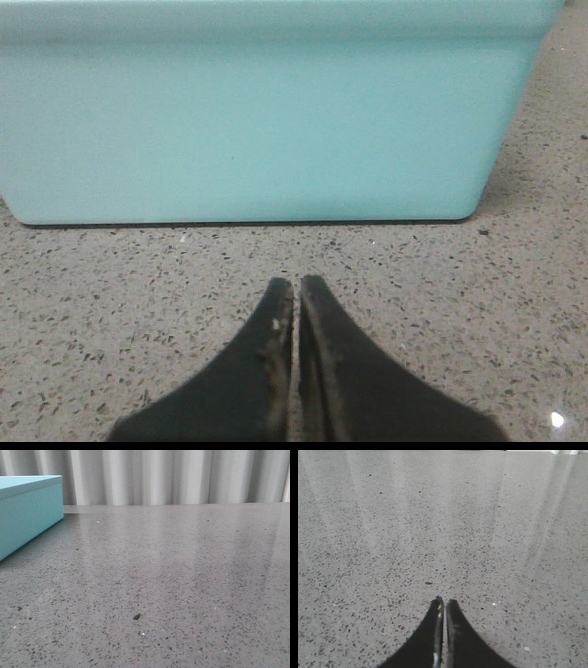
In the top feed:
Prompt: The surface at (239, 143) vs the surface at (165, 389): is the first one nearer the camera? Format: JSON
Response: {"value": false}

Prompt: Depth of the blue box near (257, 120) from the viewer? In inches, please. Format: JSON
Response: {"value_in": 7.0}

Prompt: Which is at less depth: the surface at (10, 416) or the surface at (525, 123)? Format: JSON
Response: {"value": "surface at (10, 416)"}

